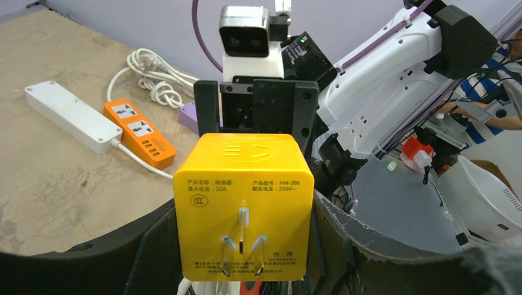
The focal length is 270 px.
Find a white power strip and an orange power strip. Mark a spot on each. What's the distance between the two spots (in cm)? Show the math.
White power strip: at (53, 101), depth ~ 42.9 cm
Orange power strip: at (144, 141), depth ~ 46.0 cm
Offset in the image plane ~ 15.1 cm
Depth offset = 46.0 - 42.9 = 3.1 cm
Total distance = sqrt(offset in the image plane**2 + depth offset**2) = sqrt(15.1**2 + 3.1**2) = 15.4 cm
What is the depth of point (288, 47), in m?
0.31
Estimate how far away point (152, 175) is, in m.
0.46
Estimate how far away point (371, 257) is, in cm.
6.6
